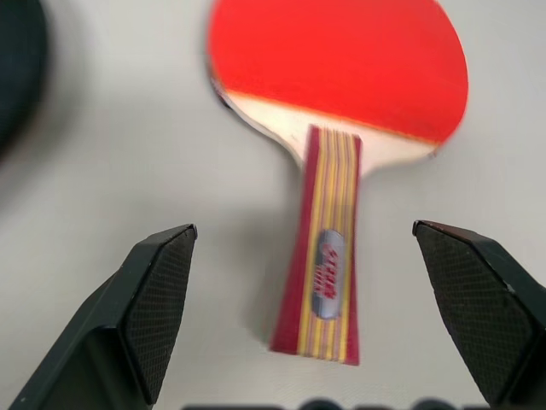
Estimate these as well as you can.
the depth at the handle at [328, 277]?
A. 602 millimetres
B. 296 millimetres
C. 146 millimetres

C

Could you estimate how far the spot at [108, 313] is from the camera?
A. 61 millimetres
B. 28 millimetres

A

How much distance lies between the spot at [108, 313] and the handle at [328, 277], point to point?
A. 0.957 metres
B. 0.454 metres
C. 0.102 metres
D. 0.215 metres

C

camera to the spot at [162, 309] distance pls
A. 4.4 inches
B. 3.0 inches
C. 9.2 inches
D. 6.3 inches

B

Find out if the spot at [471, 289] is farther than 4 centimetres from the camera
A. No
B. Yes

B

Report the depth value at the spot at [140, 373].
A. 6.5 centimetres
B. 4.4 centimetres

A

